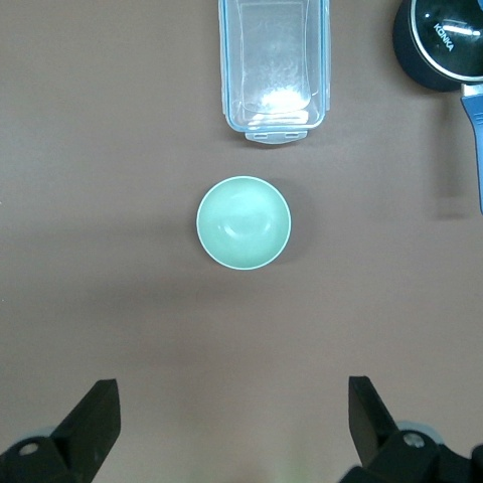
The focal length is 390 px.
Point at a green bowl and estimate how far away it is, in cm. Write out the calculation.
Location: (243, 213)
Edges: (196, 222), (290, 222)
Size in the image = 290 − 196 = 94 px
Physical size ≈ 13.8 cm
Depth = focal length × physical size / size in the image = 390 × 13.8 / 94 = 57.3 cm
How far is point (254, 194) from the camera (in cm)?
59.2
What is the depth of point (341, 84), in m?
0.562
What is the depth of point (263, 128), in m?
0.512
